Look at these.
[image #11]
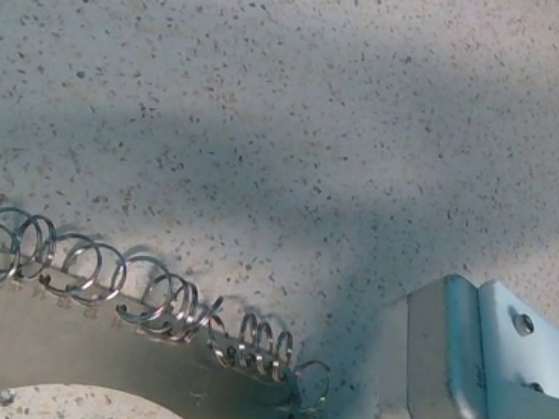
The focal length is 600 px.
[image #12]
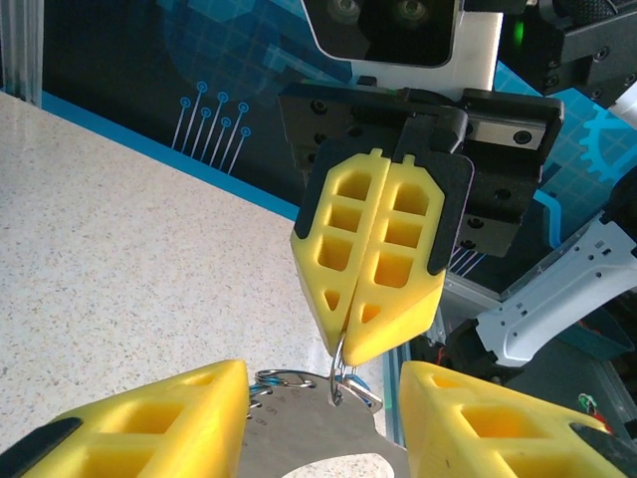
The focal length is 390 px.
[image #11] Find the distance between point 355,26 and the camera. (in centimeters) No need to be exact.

34

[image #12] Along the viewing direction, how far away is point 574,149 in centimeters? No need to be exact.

65

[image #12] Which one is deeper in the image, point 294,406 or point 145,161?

point 145,161

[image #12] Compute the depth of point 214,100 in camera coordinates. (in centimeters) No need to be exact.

65

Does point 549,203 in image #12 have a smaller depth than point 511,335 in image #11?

No.

